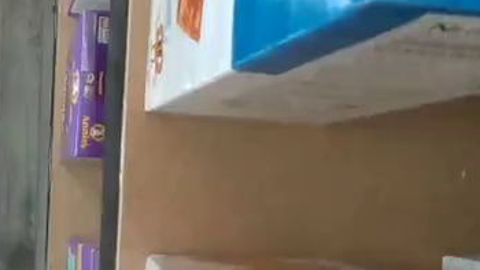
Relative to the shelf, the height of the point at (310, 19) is 187 millimeters.
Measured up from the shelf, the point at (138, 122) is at 0 millimeters.
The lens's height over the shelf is 324 millimeters.
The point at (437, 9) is 212 millimeters above the shelf.
